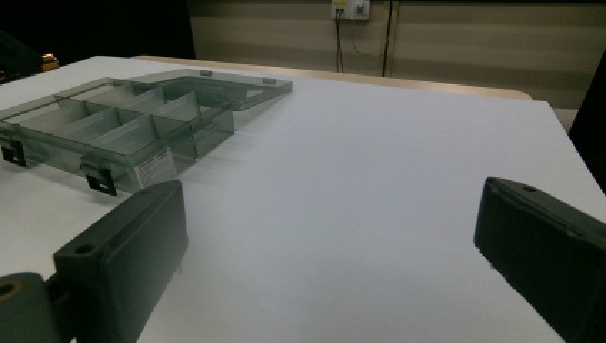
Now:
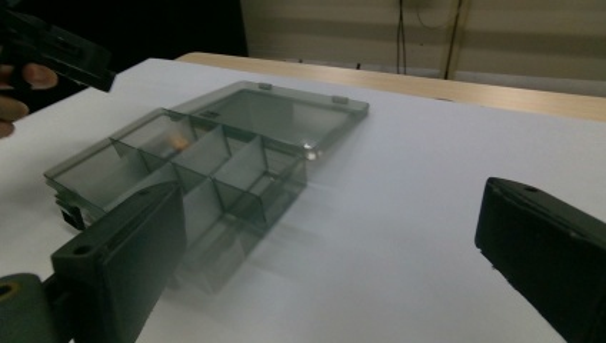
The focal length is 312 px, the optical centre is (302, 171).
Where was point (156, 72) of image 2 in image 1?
[104, 63]
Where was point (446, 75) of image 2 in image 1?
hidden
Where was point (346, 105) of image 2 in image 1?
[274, 84]
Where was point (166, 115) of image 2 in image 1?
[111, 84]
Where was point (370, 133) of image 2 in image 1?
[293, 102]
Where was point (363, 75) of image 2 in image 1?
[297, 71]
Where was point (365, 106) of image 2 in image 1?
[289, 83]
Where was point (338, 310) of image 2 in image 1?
[250, 201]
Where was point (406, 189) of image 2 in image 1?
[315, 133]
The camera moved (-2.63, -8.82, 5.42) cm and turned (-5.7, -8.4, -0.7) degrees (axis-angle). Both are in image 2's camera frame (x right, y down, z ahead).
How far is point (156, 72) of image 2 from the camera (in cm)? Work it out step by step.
Match in image 1: (104, 63)
Lens distortion: small
Corrected for the turn = (104, 63) rotated by (5.7, 8.4, 0.7) degrees = (158, 35)
Shift in y = 35 - 72 = -37 px
Pixels from centre = 35 - 171 = -136 px
Depth = (focal length · move down - pixels from centre · move ahead) / shift = (312 · (-8.82) - (-136) · 5.42) / (-37) = (-2751.84 - (-737.12)) / (-37) = -2014.72 / (-37) = 54.5 cm
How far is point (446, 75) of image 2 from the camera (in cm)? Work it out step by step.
Match in image 1: hidden, so can't triangulate
Depth by eye ≈ 141.9 cm
